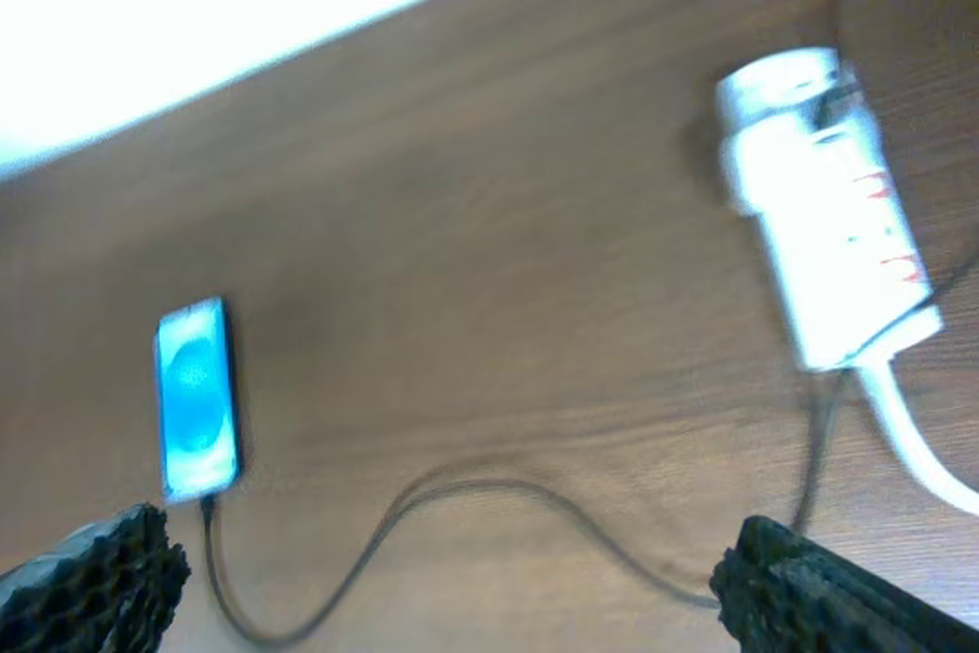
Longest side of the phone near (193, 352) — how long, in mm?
Roughly 161 mm at its longest.
